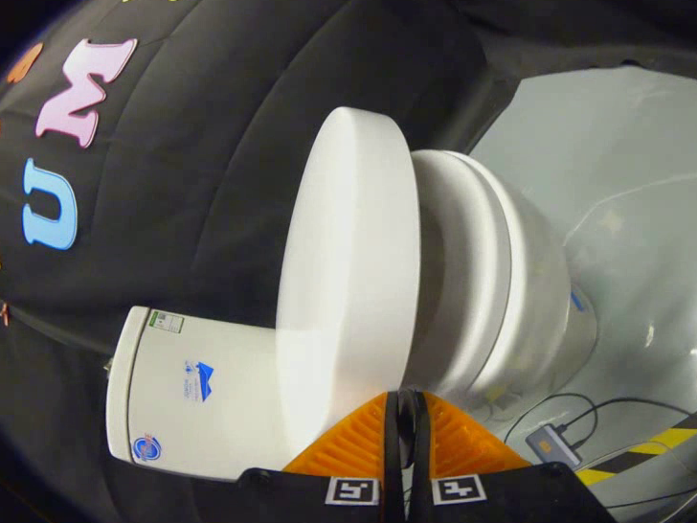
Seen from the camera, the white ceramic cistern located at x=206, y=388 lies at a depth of 0.422 m.
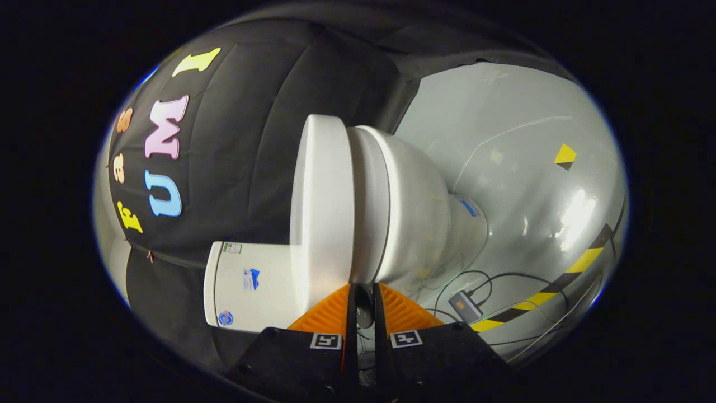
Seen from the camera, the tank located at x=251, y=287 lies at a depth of 0.391 m.
